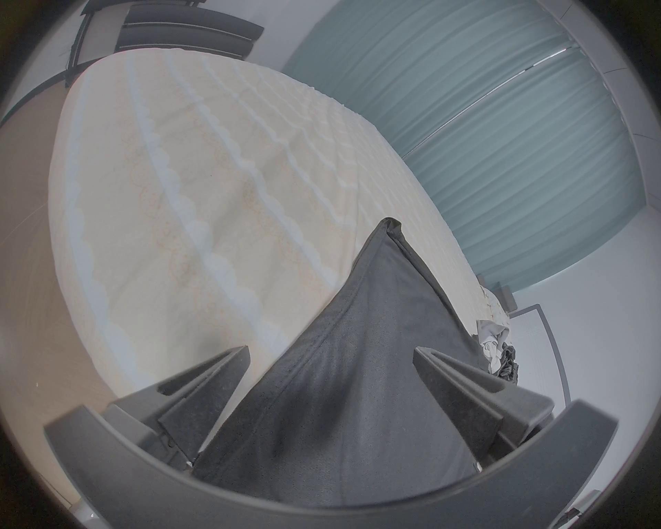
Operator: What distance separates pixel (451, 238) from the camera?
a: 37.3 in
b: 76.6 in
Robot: a: 37.3 in
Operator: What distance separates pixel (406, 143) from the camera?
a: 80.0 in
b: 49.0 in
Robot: b: 49.0 in
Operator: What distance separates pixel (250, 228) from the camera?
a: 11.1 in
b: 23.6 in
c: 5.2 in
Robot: c: 5.2 in
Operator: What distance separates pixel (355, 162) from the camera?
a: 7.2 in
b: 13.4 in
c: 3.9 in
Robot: b: 13.4 in
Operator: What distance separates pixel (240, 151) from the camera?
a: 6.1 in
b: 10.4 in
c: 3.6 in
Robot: a: 6.1 in
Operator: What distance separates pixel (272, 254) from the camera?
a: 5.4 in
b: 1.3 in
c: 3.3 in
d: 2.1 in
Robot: a: 5.4 in
